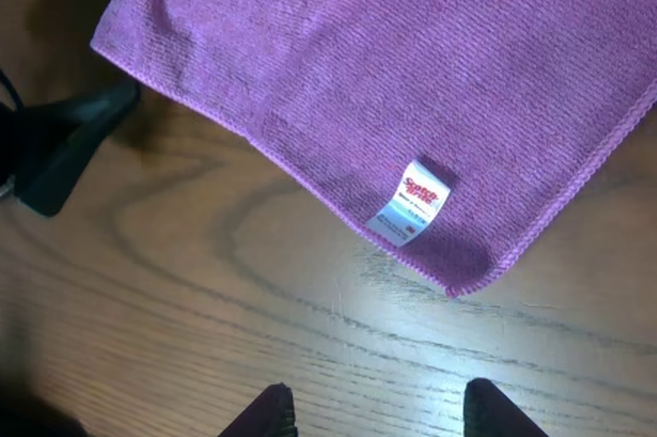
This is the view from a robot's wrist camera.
**Can you estimate how wide the tag at (405, 217) actually is (cm)?**
2.0 cm.

**I'd like the distance from the camera to the tag at (405, 217). Answer in cm.**
20.6 cm.

**Length of the straight line joining the cloth at (485, 80) and the tag at (405, 217) (cm)?**
6.4 cm.

